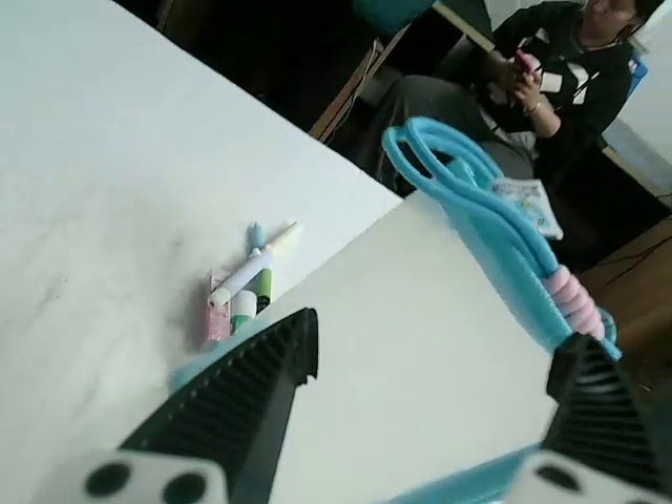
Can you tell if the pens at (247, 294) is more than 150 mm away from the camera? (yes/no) Yes
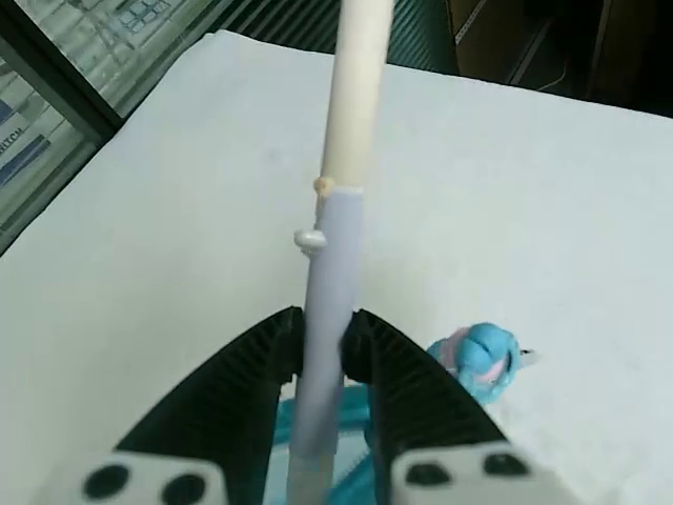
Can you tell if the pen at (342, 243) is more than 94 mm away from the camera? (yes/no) Yes
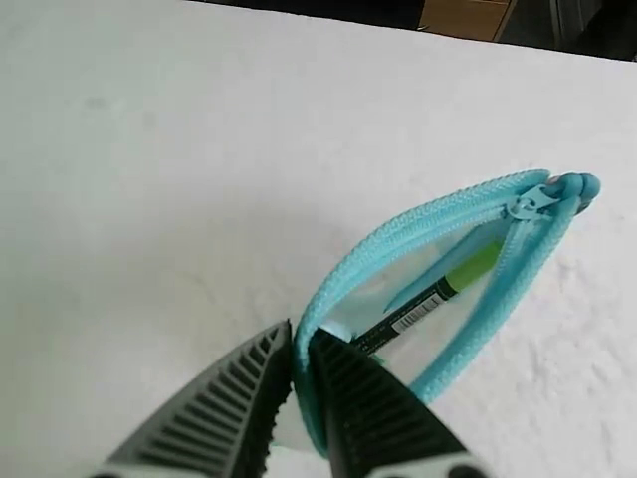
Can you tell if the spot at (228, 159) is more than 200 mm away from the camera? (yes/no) Yes
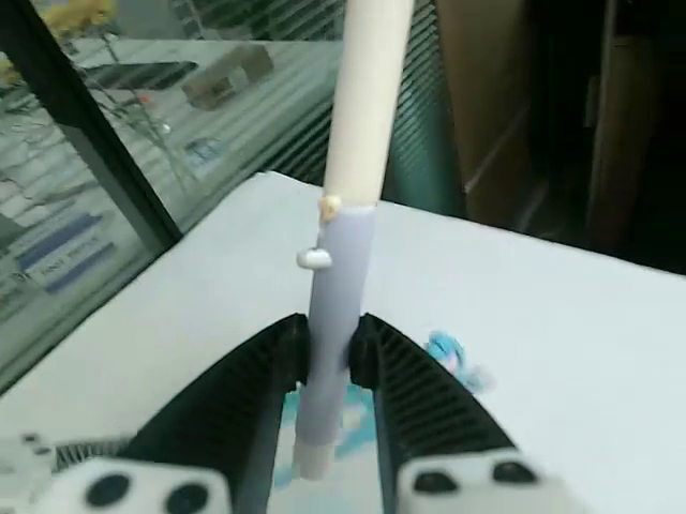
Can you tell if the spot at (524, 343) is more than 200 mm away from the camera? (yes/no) Yes
